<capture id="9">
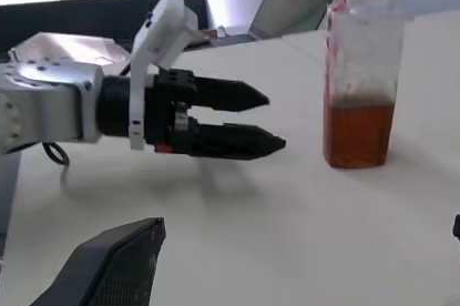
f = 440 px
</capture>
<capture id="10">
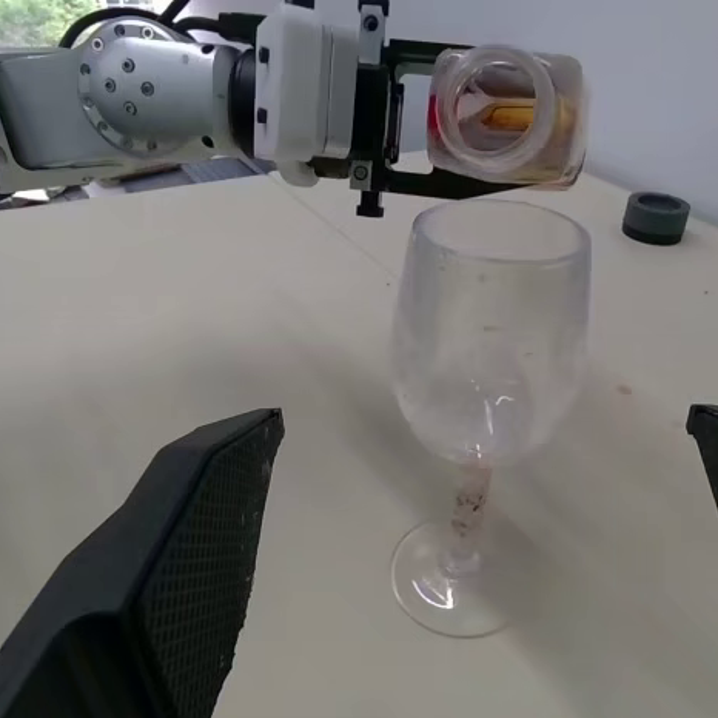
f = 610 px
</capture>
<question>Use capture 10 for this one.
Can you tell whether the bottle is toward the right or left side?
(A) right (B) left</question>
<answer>(A) right</answer>
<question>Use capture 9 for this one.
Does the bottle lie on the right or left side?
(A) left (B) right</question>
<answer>(B) right</answer>
